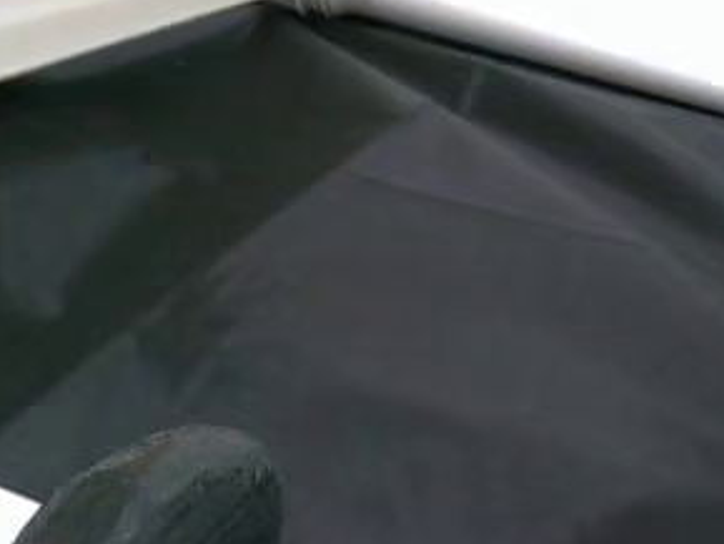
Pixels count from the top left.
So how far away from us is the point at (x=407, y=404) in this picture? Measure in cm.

23.4 cm

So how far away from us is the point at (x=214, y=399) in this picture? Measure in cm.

22.9 cm

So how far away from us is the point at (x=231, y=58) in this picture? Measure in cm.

48.7 cm

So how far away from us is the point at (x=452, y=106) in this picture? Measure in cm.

46.4 cm

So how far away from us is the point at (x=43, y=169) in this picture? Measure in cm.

33.8 cm

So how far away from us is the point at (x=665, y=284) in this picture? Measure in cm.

32.0 cm

